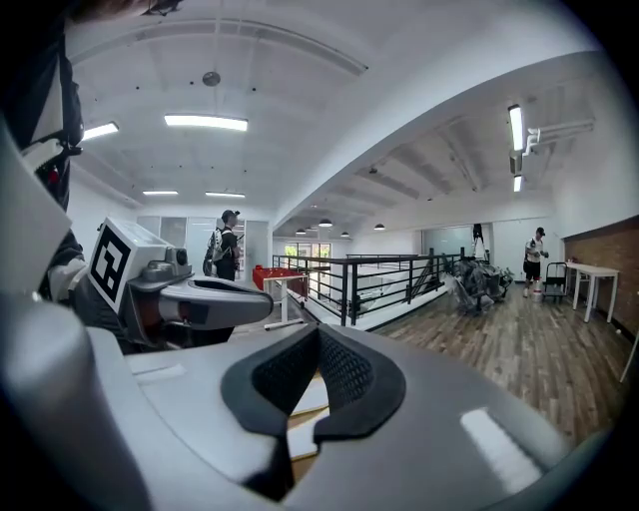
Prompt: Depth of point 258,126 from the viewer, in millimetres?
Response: 2460 millimetres

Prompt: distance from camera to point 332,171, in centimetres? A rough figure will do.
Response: 196 centimetres

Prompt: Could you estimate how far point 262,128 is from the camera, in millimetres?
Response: 2544 millimetres

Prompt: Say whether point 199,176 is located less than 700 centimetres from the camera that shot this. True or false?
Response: true

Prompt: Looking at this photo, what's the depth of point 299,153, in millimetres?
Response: 3260 millimetres

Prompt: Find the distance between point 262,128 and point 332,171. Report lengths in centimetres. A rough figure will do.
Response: 209 centimetres

